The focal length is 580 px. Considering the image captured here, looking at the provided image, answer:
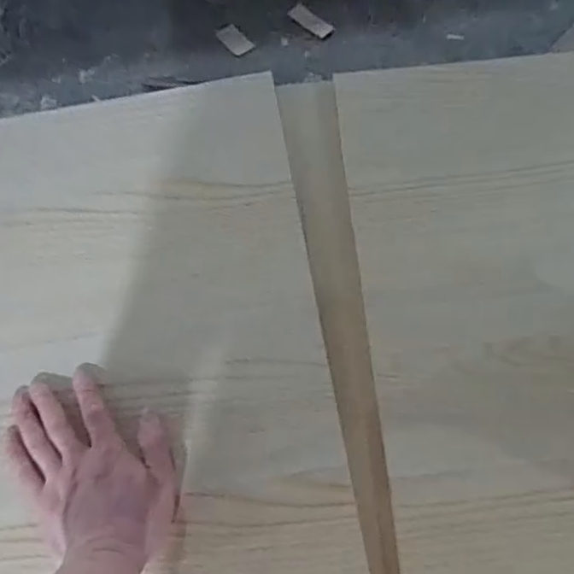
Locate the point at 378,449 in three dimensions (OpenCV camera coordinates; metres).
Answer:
(0.081, 0.144, 0.515)

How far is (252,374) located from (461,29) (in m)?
1.408

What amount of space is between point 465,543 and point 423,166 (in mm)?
362

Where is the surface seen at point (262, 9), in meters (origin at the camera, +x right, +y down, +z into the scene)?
(-0.065, -0.739, 1.555)

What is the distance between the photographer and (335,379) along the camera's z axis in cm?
53.6

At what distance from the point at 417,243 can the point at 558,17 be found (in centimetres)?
134.9

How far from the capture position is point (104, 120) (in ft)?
1.948

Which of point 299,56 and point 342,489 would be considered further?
point 299,56

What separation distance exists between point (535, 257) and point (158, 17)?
1341 millimetres

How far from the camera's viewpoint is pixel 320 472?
50.9cm

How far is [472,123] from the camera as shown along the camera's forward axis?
2.167ft

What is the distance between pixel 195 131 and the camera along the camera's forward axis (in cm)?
60.2

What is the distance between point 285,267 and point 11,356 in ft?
0.955

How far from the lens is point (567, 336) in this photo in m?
0.533

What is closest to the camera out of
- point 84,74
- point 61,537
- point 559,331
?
point 61,537

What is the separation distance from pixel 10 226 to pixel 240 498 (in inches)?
13.89

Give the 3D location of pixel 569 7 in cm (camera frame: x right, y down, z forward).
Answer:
(76.9, -76.2, 158.9)

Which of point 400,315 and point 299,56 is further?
point 299,56

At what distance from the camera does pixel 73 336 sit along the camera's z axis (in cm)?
60.6

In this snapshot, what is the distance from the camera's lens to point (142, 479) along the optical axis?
0.486m

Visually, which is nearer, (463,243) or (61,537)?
(61,537)

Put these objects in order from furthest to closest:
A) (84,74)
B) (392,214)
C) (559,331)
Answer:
(84,74) → (392,214) → (559,331)

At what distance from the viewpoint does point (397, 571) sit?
482 mm
